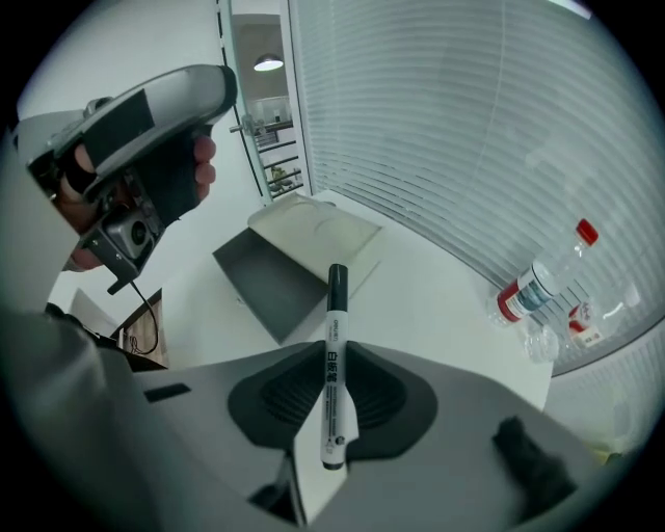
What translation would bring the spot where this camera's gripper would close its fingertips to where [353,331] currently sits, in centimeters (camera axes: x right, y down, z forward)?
(4.2, 6.2, 14.8)

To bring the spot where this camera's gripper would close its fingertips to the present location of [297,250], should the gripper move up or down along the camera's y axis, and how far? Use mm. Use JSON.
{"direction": "up", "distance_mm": 75}

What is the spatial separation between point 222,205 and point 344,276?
5.623 ft

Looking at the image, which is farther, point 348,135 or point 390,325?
point 348,135

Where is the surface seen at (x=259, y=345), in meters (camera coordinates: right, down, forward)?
(-0.129, 0.141, 0.241)

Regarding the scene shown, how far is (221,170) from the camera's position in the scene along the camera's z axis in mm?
1104

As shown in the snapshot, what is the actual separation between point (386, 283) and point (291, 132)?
2.29 metres

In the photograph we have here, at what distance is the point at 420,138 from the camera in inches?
10.14

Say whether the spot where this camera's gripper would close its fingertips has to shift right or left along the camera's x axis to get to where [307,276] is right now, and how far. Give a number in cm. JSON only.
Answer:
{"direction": "left", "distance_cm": 3.4}

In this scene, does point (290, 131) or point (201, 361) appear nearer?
point (201, 361)

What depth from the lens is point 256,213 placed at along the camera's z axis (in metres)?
0.32

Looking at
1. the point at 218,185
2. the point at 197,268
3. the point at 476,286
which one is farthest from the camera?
the point at 218,185

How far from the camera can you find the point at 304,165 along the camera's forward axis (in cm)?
58.2

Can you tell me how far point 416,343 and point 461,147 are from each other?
0.38 meters

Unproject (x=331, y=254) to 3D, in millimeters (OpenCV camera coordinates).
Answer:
(-2, -17, 249)

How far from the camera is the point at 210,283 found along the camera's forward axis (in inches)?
12.40

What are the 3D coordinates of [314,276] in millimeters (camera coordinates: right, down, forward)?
(-29, 19, 238)

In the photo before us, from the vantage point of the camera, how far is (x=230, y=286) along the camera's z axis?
310 millimetres

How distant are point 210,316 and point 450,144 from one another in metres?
0.59

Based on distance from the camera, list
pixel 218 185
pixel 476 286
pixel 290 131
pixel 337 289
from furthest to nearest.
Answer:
pixel 290 131 > pixel 218 185 > pixel 476 286 > pixel 337 289

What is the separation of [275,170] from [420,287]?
2.35 metres

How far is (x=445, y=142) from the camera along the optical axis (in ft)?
0.74

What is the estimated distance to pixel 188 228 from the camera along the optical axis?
1191 millimetres

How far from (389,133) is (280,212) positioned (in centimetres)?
32.1

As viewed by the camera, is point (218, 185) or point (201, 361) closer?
point (201, 361)

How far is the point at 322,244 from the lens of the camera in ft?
0.86

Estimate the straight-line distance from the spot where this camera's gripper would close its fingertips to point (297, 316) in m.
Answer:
0.10
